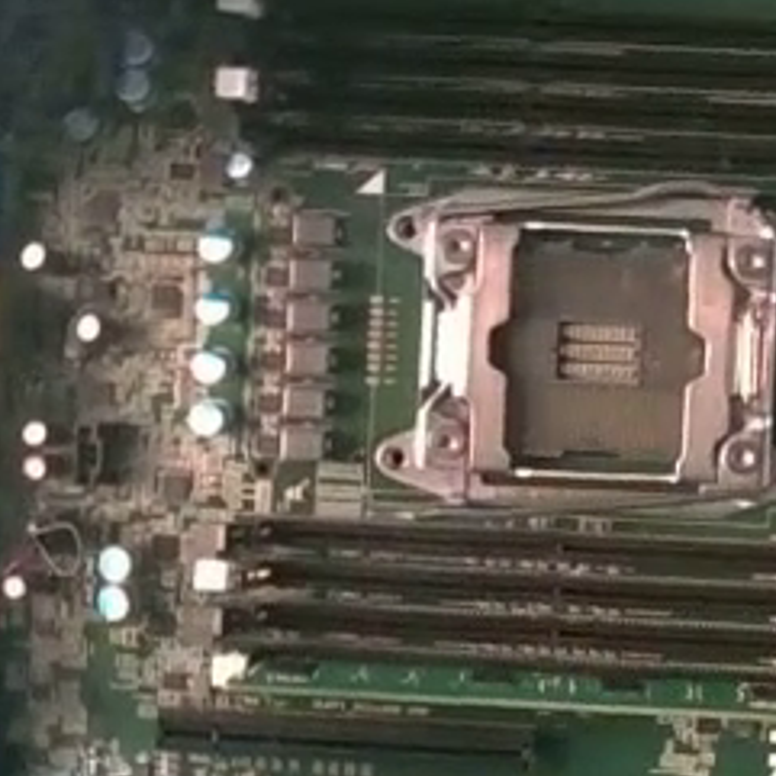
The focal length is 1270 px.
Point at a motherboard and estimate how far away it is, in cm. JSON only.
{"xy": [529, 368], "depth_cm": 30.6}
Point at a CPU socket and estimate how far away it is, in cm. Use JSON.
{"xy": [600, 326], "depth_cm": 30.6}
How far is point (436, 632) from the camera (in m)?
0.307
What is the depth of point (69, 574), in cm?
31.2
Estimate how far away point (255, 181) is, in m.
0.311
